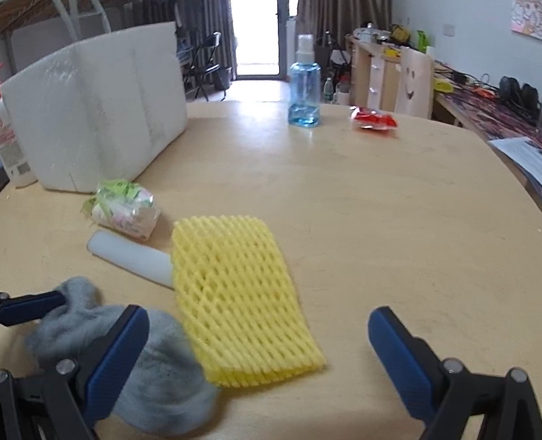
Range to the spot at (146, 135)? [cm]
About 27.3 cm.
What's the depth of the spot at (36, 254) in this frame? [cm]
Depth: 19.0 cm.
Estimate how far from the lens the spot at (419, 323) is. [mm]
It's about 147 mm away.
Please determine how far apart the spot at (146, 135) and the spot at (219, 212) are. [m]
0.137 m
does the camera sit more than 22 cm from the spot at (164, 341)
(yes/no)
no
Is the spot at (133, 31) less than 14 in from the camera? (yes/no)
yes
